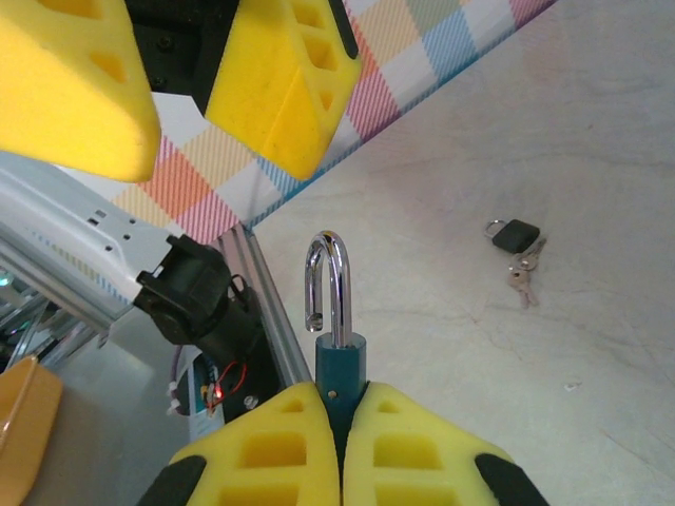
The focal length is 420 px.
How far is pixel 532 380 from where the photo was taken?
29.0cm

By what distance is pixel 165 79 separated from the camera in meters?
0.146

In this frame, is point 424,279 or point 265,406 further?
point 424,279

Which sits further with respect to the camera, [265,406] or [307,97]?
[307,97]

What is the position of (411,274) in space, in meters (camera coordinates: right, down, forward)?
(0.081, 0.021, 0.425)

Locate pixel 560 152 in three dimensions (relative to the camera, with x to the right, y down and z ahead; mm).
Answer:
(241, -108, 435)

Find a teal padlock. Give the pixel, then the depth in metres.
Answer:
(342,358), 0.084 metres

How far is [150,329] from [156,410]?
178mm

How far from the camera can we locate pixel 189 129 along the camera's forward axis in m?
0.646

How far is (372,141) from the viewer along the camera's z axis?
690mm

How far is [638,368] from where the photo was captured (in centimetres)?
26.1

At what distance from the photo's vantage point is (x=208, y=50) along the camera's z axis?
0.455ft

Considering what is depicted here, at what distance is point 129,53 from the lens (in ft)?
0.243

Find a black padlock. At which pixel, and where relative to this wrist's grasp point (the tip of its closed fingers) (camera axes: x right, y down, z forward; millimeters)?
(515, 234), offset (163, -53, 280)

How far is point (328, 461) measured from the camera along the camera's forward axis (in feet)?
0.204

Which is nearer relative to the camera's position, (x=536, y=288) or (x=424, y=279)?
(x=536, y=288)

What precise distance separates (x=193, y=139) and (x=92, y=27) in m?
0.627

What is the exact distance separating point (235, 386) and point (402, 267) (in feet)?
0.703

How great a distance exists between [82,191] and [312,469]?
40.0 cm
